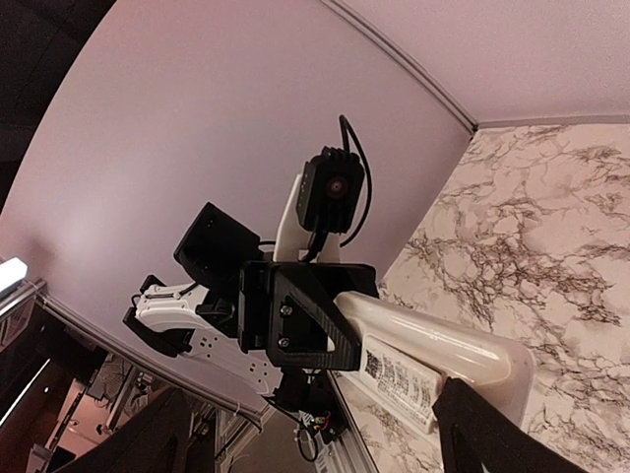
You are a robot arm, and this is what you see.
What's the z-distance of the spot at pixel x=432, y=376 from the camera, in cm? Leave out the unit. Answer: 10
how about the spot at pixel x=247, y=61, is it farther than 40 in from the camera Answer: No
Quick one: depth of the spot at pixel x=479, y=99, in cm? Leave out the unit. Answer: 72
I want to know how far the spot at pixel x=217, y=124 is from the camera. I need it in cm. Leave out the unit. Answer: 73
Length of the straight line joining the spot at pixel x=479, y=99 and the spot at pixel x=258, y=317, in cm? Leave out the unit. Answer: 78
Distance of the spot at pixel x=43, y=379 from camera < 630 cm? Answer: Yes
